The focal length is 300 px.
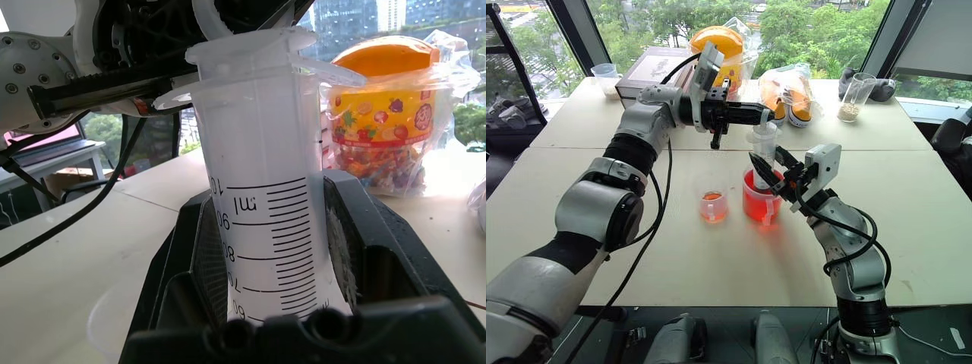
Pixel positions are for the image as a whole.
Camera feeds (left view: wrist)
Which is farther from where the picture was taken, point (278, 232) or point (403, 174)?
point (403, 174)

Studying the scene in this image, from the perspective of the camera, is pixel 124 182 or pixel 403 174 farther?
pixel 124 182

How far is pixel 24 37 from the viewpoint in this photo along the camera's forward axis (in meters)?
0.161

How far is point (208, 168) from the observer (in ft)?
0.282

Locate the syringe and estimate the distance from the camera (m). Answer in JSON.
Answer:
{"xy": [262, 228], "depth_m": 0.080}

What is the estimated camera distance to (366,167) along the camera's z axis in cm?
45.1

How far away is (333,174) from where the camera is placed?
9.0 cm

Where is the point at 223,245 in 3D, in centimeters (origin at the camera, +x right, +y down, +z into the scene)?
(-0.5, 1.9, 9.0)

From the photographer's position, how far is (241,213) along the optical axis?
8.1 centimetres

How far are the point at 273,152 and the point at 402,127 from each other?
403 mm

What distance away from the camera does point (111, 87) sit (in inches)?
3.89

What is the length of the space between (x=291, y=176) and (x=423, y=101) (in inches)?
15.86

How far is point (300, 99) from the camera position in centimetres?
7.7

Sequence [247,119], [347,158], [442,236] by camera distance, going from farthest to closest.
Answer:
[347,158] > [442,236] > [247,119]

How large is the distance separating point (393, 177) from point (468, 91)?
0.145 meters

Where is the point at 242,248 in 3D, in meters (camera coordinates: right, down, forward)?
(0.001, 0.019, 0.084)

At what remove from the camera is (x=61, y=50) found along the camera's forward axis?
16.7 cm
